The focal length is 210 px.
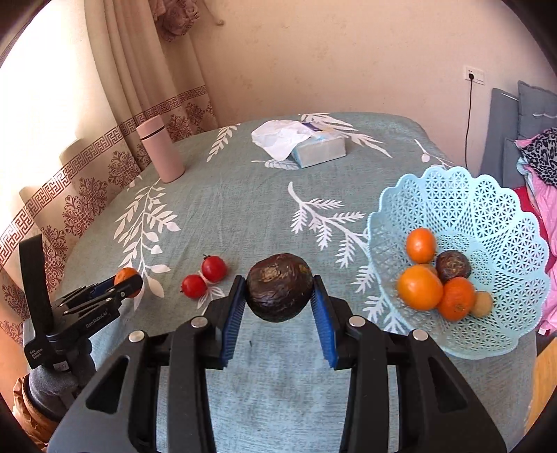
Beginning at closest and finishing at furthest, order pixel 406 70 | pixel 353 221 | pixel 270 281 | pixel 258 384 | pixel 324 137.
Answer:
pixel 270 281
pixel 258 384
pixel 353 221
pixel 324 137
pixel 406 70

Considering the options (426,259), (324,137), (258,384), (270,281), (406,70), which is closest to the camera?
(270,281)

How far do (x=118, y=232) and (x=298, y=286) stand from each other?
422 mm

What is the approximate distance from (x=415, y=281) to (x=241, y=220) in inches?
9.42

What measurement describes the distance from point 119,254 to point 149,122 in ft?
0.933

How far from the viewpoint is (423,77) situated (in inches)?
27.72

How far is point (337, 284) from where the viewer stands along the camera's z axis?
0.204 meters

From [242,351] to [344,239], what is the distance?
166mm

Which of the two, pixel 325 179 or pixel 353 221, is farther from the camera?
pixel 325 179

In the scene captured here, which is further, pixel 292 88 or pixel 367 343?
pixel 292 88

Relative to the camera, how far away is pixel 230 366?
0.164 metres

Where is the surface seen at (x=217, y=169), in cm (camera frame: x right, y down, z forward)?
(-12.6, -12.8, 43.9)

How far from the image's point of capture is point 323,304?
0.091 metres

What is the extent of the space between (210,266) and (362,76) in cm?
111.4

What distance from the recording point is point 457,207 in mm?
194

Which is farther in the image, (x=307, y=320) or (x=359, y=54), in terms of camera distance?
(x=359, y=54)

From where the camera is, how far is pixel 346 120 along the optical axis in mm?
465

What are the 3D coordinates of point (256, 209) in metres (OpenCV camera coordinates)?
(-0.029, -0.028, 0.316)

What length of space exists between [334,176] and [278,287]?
0.267m

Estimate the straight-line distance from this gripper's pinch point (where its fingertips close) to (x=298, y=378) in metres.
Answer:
0.092

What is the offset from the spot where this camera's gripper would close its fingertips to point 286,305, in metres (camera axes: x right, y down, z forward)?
(0.004, 0.004, -0.022)

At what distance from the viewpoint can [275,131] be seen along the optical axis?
1.225 ft

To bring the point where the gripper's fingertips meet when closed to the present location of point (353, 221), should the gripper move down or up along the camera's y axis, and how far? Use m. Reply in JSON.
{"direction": "up", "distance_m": 0.045}

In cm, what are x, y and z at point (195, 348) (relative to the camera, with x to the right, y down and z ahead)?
(-2.8, 4.1, 6.2)

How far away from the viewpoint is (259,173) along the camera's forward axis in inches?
15.08

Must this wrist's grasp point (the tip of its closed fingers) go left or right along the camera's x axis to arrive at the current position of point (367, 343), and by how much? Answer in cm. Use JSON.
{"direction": "right", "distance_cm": 3.1}

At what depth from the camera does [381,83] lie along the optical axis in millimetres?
809
